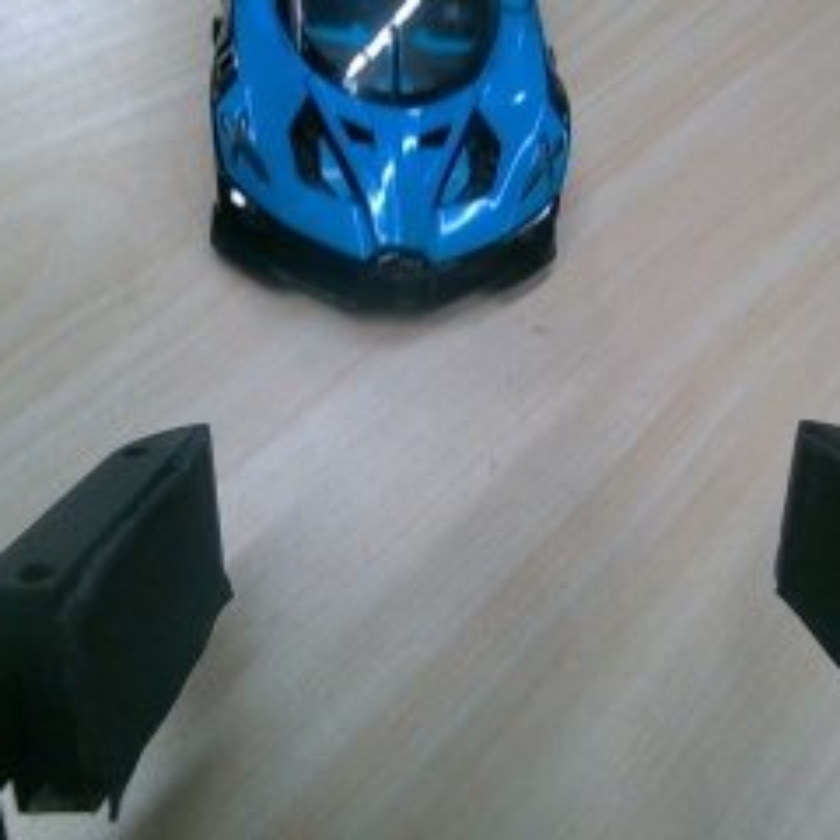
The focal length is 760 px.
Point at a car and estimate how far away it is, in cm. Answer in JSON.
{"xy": [393, 110], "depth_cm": 14.0}
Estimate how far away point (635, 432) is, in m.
0.146
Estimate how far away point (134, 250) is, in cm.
14.4
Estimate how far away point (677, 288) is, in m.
0.164
